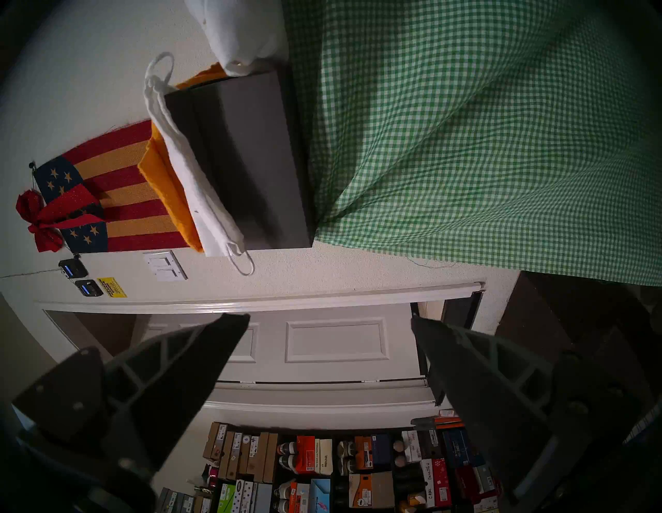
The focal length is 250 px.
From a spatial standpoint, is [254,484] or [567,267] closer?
[567,267]

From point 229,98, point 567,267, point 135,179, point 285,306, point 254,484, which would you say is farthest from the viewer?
point 254,484

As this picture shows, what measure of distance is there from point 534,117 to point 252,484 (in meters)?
1.936

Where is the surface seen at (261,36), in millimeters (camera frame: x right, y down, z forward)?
(-45, -145, 144)

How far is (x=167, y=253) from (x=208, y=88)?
0.684 meters

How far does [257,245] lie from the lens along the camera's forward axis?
10.37 inches

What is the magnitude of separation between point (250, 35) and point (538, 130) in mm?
246

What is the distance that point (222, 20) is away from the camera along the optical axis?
0.116 metres

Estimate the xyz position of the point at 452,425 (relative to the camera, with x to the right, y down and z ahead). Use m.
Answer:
(0.746, 1.030, 1.362)

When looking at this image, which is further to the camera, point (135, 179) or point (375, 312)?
point (375, 312)

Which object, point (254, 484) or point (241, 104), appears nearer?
point (241, 104)

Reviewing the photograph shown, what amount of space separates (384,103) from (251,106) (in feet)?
0.359

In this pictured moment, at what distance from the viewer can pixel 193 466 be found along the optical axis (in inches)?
57.64

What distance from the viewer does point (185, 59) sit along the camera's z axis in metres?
0.429

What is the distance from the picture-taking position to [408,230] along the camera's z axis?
25.7 cm

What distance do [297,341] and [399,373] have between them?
2.042ft

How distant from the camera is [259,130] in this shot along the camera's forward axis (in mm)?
193

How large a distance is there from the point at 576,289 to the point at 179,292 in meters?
1.239

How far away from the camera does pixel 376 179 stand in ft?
0.759

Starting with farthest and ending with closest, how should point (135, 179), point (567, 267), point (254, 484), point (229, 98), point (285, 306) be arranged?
point (254, 484), point (285, 306), point (135, 179), point (567, 267), point (229, 98)

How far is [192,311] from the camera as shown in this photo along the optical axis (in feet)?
2.833

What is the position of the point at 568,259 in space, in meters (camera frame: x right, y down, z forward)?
(0.261, 0.005, 0.234)

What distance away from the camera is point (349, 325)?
4.969 feet
